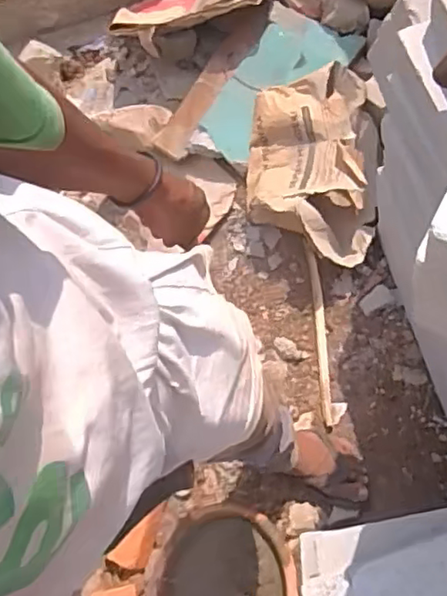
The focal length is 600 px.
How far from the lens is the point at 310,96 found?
129.8cm

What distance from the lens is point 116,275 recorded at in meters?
0.372

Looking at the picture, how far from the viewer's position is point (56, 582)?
31.7 centimetres

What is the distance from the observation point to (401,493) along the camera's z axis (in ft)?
3.686

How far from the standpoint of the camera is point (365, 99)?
126.4cm

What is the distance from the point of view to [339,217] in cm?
132.0

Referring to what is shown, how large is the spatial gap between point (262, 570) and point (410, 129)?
2.422 feet

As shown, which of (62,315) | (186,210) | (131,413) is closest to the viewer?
(62,315)

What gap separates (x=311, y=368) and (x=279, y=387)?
77 mm

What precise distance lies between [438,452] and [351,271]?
0.397 metres

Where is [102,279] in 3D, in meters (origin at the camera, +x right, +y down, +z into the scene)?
(-0.071, -0.014, 0.371)

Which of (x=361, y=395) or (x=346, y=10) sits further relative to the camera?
(x=346, y=10)

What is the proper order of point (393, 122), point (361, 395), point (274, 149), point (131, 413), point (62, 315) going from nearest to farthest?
point (62, 315) < point (131, 413) < point (393, 122) < point (361, 395) < point (274, 149)

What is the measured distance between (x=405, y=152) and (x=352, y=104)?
0.361 m

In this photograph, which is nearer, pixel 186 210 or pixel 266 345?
pixel 186 210

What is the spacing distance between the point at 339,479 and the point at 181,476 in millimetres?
686

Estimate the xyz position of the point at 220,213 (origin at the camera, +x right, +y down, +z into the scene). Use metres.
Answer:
(-0.002, -0.203, 1.373)

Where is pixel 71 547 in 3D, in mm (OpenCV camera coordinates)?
(-72, 119, 318)

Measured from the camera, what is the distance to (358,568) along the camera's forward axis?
0.729 metres

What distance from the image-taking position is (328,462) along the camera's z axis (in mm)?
1150

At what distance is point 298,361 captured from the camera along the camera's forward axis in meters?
1.259

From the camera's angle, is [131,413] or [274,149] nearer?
[131,413]

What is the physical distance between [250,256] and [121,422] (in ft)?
3.360
